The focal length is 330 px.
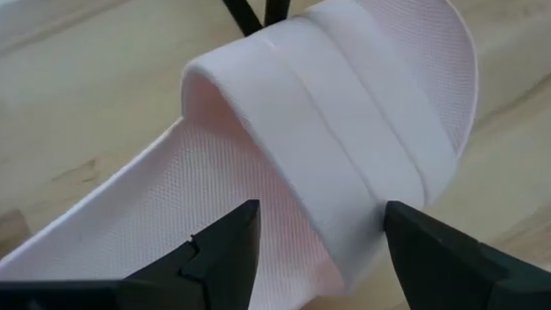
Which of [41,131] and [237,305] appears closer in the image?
[237,305]

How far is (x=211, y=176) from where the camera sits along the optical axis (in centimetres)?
14.5

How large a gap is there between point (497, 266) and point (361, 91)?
73 millimetres

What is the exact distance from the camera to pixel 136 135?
6.39 inches

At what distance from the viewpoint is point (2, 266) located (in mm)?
140

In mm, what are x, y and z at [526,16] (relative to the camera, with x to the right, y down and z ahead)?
(152, -84, 187)

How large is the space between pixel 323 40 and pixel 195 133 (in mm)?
67

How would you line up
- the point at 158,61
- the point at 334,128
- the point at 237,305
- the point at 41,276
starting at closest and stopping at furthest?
the point at 237,305 → the point at 334,128 → the point at 41,276 → the point at 158,61

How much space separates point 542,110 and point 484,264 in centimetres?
17.0

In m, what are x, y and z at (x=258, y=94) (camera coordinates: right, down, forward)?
(-0.005, -0.019, 0.104)

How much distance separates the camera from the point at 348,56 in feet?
0.39

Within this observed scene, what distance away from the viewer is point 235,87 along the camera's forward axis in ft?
0.34

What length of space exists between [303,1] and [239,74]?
0.10 metres

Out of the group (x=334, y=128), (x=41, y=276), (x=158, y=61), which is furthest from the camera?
(x=158, y=61)

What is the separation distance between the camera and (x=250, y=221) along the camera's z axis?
0.09m

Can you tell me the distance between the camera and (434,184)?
12.2cm

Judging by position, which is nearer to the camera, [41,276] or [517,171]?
[41,276]

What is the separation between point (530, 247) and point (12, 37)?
0.29 metres

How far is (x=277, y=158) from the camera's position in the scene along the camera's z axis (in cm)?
10.0

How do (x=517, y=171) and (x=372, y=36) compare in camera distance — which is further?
(x=517, y=171)

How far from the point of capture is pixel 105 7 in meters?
0.17

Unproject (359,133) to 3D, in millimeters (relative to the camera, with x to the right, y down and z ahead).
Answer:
(29, -7, 111)

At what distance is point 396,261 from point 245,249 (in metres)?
0.05
